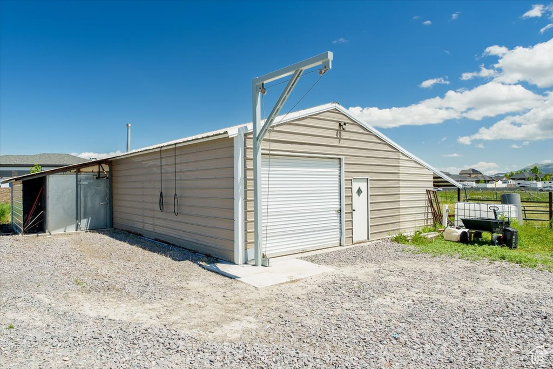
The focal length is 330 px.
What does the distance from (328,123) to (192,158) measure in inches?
135

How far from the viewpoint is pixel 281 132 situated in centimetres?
723

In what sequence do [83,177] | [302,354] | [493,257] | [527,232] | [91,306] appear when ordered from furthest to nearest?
[83,177] → [527,232] → [493,257] → [91,306] → [302,354]

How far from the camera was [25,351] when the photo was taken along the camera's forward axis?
314 cm

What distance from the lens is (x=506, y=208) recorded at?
9836 mm

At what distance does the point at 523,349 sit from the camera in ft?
10.2

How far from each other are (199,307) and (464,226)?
7.90 m

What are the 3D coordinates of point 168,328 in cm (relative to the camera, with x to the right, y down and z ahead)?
(-118, 158, 360)

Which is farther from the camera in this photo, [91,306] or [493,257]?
[493,257]

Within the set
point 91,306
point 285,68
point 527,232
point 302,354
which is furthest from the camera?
point 527,232

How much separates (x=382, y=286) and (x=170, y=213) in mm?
5836

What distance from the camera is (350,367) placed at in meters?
2.79

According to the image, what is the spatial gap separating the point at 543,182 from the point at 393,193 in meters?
64.4

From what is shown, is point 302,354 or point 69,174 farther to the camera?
point 69,174

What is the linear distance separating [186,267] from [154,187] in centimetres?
384

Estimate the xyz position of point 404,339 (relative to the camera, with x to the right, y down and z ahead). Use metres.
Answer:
(1.30, 1.57, 3.34)

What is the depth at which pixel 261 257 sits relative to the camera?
641cm

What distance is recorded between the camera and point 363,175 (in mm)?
9016

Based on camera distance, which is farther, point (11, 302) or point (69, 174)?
point (69, 174)

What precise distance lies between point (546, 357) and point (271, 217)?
4.93 metres

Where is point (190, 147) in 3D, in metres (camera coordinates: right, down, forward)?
(-2.04, -0.88, 7.82)

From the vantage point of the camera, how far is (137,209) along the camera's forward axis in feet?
34.1

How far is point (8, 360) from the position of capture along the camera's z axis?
2.99 metres
